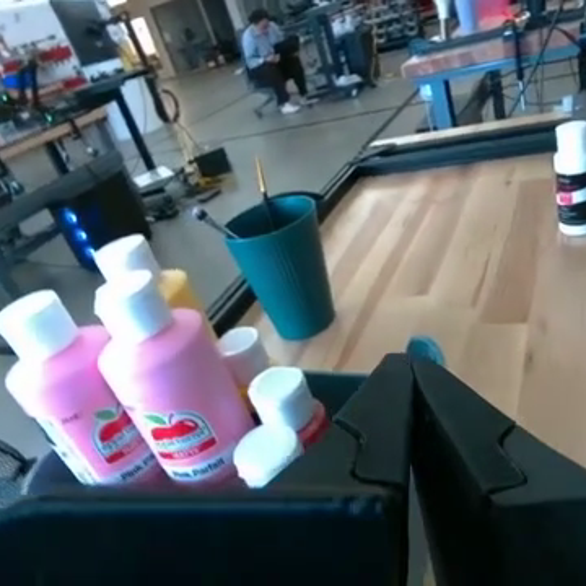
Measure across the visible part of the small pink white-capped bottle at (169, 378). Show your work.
Real span: about 4.5 cm
Opposite edges: (122, 402), (218, 354)
Span in pixels = sqrt((218 - 122)^2 + (402 - 354)^2) = 107 px
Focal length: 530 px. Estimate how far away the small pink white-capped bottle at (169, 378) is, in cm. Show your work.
Distance from the camera = focal length * real span / span in pixels = 530 * 4.5 / 107 = 22.3 cm
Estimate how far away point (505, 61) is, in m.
1.641
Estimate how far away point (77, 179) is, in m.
3.336
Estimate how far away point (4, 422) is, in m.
2.094
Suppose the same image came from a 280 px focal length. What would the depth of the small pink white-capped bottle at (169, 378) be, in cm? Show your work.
Distance from the camera = focal length * real span / span in pixels = 280 * 4.5 / 107 = 11.8 cm
